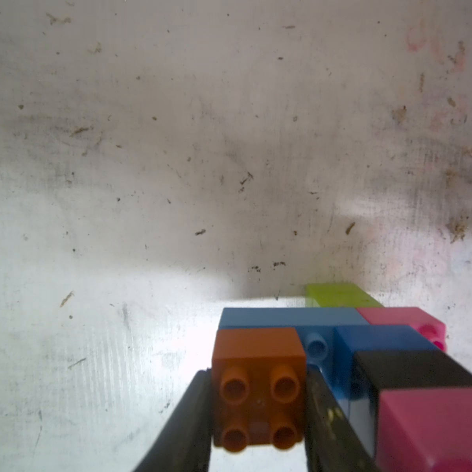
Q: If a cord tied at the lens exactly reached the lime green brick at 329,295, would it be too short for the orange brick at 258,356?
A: No
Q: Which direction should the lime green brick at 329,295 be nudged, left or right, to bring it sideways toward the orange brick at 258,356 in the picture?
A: Left
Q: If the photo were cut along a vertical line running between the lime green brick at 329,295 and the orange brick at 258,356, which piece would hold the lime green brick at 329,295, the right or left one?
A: Right
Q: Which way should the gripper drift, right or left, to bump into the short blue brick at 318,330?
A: Right
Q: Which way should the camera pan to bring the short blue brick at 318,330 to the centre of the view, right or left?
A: Right
